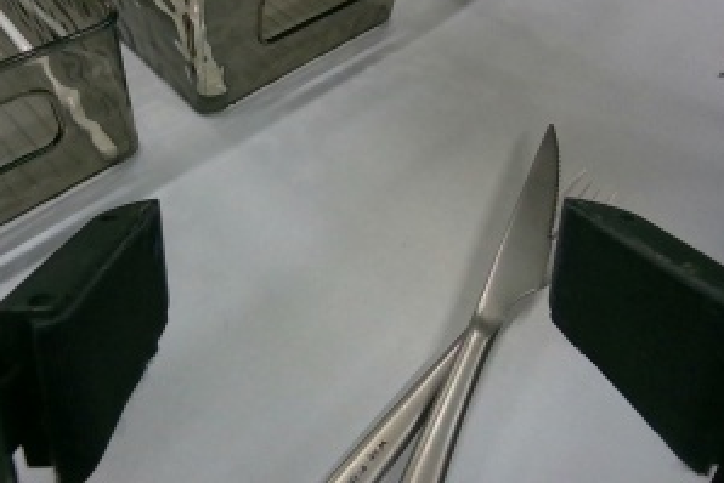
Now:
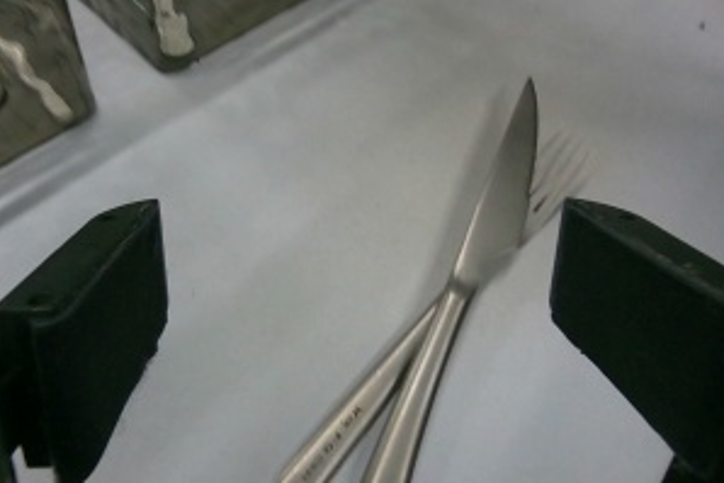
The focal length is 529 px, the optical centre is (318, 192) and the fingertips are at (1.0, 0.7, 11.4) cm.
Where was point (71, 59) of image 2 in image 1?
[120, 102]
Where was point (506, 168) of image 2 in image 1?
[528, 210]
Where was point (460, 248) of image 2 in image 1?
[483, 288]
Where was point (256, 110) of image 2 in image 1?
[287, 150]
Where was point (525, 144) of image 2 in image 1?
[547, 187]
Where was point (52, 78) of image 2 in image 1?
[101, 119]
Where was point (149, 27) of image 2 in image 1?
[188, 70]
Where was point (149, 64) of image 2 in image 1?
[188, 105]
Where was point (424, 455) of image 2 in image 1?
out of view
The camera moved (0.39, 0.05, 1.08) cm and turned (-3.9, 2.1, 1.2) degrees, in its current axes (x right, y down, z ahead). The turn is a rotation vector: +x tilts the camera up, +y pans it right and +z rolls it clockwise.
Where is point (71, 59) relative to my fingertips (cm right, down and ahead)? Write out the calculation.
Match in image 1: (120, 102)
Lens distortion: small
With the camera's turn undone = (120, 102) rotated by (3.9, -2.1, -1.2) degrees = (92, 67)
Disparity in x = 92 - 71 = 21 px
Pixels from centre = 92 - 318 = -226 px
Depth = (focal length * move right - pixels from centre * move ahead) / disparity = (529 * 0.39 - (-226) * 1.08) / 21 = (206.31 - (-244.08)) / 21 = 450.39 / 21 = 21.4 cm
Right of the camera = (x - centre x) * depth / focal length = (71 - 318) * 21.4 / 529 = -10.0 cm
Down from the camera = (y - centre y) * depth / focal length = (59 - 192) * 21.4 / 529 = -5.4 cm
From the fingertips = (right, down, depth) - fingertips = (-10.0, -5.4, 21.4) - (1.0, 0.7, 11.4) = (-11.0, -6.1, 10.0) cm
Would closing now pinch that exact spot? no
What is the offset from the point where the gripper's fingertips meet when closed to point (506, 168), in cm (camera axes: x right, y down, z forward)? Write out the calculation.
Match in image 1: (528, 210)
Lens distortion: small
With the camera's turn undone = (528, 210) rotated by (3.9, -2.1, -1.2) degrees = (506, 170)
Disparity in y = 170 - 168 = 2 px, too small to triangulate
Depth by eye ~ 23.3 cm
Right of the camera = (x - centre x) * depth / focal length = (506 - 318) * 23.3 / 529 = 8.3 cm
Down from the camera = (y - centre y) * depth / focal length = (168 - 192) * 23.3 / 529 = -1.1 cm
From the fingertips = (right, down, depth) - fingertips = (8.3, -1.1, 23.3) - (1.0, 0.7, 11.4) = (7.3, -1.8, 11.9) cm
Would closing now pinch that exact spot? no
